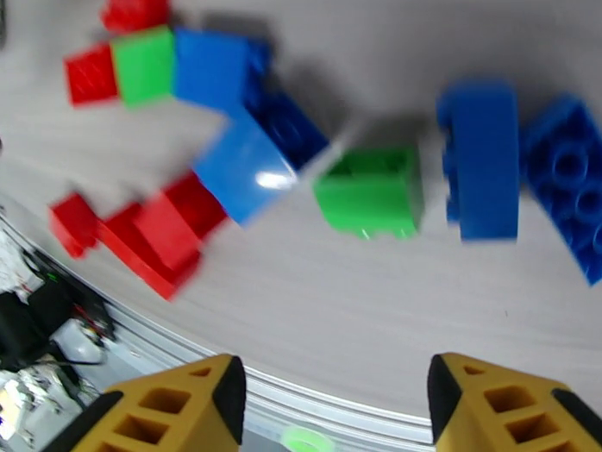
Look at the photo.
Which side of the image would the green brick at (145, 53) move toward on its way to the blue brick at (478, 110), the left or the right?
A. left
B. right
B.
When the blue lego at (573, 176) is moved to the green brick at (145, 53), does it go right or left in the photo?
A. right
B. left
B.
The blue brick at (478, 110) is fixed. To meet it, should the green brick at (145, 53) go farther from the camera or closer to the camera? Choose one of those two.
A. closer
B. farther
A.
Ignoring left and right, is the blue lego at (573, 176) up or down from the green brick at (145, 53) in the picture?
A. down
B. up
A.
